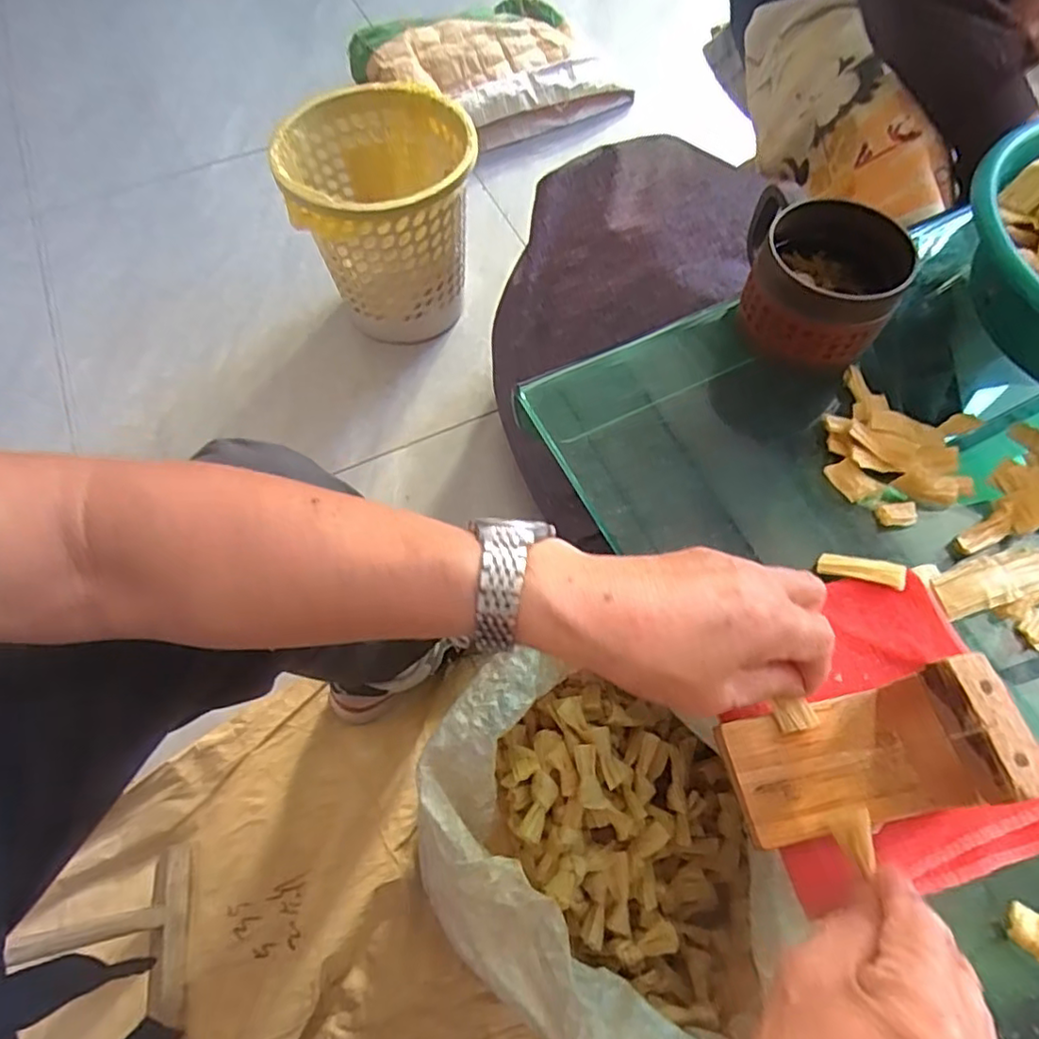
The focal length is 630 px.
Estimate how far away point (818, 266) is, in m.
0.41
